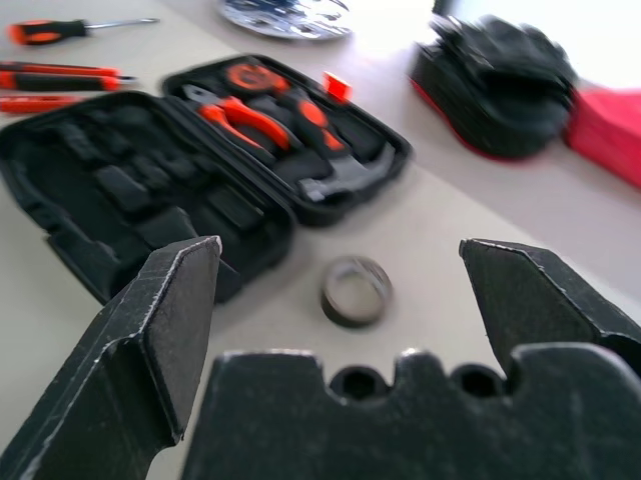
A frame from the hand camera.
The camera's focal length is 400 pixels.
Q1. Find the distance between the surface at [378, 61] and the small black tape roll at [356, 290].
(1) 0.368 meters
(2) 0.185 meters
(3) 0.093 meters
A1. (1)

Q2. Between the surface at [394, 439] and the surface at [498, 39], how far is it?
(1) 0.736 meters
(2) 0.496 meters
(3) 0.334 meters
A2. (2)

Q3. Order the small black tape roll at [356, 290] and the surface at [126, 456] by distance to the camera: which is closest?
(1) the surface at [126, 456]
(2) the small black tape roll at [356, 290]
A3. (1)

